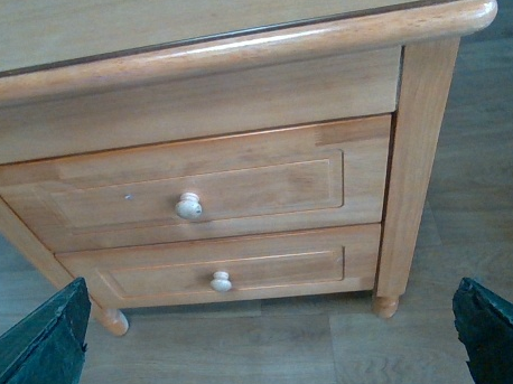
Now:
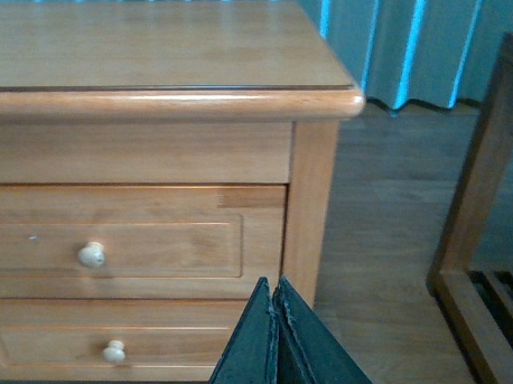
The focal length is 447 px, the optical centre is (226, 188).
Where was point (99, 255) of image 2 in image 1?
[196, 207]
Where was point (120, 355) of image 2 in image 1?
[226, 284]
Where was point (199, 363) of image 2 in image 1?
[302, 281]
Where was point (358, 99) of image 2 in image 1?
[489, 6]
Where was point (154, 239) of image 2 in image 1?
[249, 183]
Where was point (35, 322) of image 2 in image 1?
[142, 264]
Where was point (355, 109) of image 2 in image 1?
[486, 21]
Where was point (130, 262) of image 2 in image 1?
[227, 206]
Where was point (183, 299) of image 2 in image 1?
[283, 231]
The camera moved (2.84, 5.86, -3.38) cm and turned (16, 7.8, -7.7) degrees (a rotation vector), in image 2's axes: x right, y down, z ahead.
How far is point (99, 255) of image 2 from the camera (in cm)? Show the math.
In image 1: (196, 207)
Lens distortion: small
With the camera's turn undone = (196, 207) rotated by (-16, -7.8, 7.7) degrees = (119, 330)
Shift in y = 330 - 255 = 75 px
Pixels from centre = 330 - 188 = 142 px
Depth = (focal length × move down - pixels from centre × move ahead) / shift = (447 × 5.86 - 142 × (-3.38)) / 75 = (2619.42 - (-479.96)) / 75 = 3099.38 / 75 = 41.3 cm
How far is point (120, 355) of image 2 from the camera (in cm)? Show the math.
In image 1: (226, 284)
Lens distortion: small
With the camera's turn undone = (226, 284) rotated by (-16, -7.8, 7.7) degrees = (138, 423)
Shift in y = 423 - 355 = 68 px
Pixels from centre = 423 - 188 = 235 px
Depth = (focal length × move down - pixels from centre × move ahead) / shift = (447 × 5.86 - 235 × (-3.38)) / 68 = (2619.42 - (-794.3)) / 68 = 3413.72 / 68 = 50.2 cm
